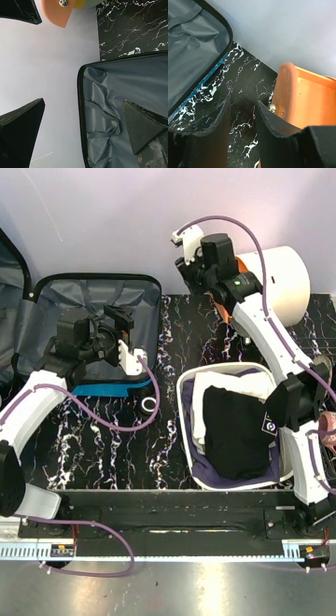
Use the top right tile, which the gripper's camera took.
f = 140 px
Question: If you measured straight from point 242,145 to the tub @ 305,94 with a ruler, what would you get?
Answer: 23.7 cm

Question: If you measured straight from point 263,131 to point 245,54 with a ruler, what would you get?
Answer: 40.7 cm

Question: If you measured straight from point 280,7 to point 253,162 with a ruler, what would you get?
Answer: 39.7 cm

